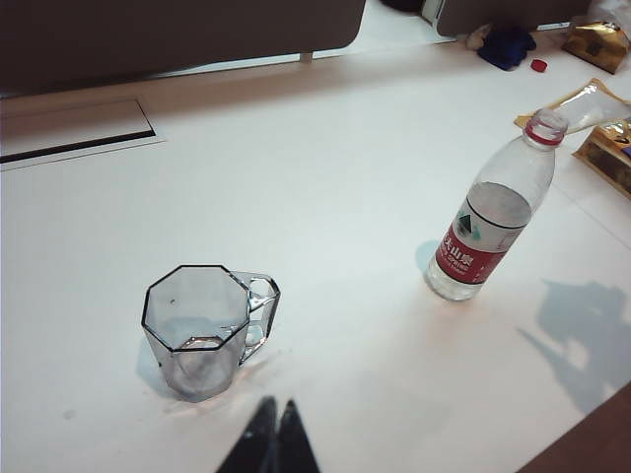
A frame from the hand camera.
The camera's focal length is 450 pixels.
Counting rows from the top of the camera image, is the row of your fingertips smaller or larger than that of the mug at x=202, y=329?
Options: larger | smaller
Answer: larger
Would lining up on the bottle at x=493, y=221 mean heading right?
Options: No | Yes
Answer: Yes
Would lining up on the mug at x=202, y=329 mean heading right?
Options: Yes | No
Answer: No
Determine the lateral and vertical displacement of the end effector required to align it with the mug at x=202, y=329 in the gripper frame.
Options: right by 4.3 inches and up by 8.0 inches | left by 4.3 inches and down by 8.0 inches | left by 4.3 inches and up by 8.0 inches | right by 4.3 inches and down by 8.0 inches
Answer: left by 4.3 inches and down by 8.0 inches
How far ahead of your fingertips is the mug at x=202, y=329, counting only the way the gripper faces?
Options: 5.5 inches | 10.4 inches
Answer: 10.4 inches
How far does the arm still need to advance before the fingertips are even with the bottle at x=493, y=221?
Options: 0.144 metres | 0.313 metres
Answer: 0.313 metres
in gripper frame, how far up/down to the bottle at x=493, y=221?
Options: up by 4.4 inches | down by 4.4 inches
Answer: down by 4.4 inches
